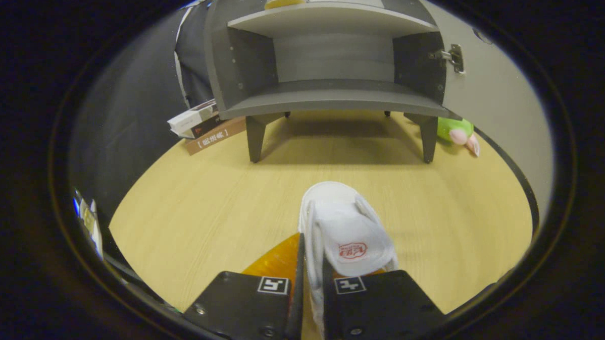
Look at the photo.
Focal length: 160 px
### Quick one: depth of point column 337, row 66 in millimeters? Format: JSON
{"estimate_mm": 362}

### From the camera, how far is point column 348, row 91 in millimeters? Format: JSON
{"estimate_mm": 239}

### Distance of point column 245, row 58 from the lens in millimeters? Format: JSON
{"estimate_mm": 230}

### Between point column 239, row 167 and point column 411, row 132, which is further from where the shot was taken? Format: JSON
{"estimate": "point column 411, row 132"}

### Find the depth of point column 285, row 171. Report lengths in millimeters. Format: JSON
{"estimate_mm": 287}

### What's the depth of point column 343, row 170 in this frame in millimeters? Format: JSON
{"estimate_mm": 275}

### distance from point column 285, row 171 to point column 337, row 66 in millimeters? Format: JSON
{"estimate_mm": 370}

